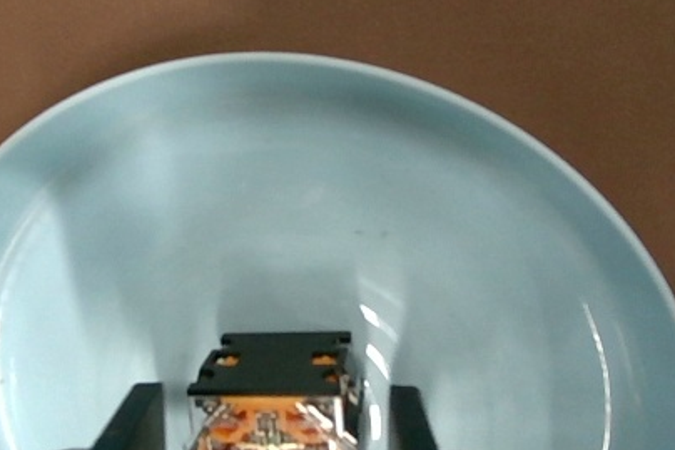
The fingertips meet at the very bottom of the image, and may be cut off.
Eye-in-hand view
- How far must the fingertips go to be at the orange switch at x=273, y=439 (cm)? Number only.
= 3.4
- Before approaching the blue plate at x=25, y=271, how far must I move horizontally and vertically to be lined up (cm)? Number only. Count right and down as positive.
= (-6.0, -4.4)
